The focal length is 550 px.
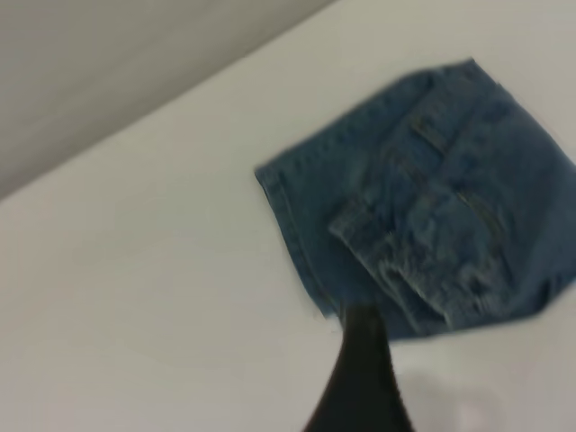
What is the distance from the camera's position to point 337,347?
0.558 metres

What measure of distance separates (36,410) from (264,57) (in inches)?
18.27

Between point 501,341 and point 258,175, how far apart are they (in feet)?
0.990

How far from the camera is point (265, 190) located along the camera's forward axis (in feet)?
1.993

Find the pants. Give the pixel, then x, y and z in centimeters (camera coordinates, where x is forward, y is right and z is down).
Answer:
(432,206), at (54.2, 13.6, -1.6)

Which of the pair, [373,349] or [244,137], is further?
[244,137]

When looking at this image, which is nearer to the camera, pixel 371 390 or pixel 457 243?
pixel 371 390

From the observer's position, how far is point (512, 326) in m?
0.543

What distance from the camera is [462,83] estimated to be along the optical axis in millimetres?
588

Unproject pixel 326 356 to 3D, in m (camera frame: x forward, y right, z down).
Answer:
(0.556, 0.032, 0.135)

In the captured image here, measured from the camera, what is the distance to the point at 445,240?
52.1 cm

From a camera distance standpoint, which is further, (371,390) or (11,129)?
(11,129)

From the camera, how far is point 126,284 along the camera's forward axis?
60.5cm

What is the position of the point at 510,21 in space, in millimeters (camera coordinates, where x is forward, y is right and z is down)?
(627, 244, -228)

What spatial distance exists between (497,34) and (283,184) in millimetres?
295

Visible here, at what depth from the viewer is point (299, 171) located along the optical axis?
601 mm

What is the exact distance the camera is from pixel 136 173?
2.103 ft

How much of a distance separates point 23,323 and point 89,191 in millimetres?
162
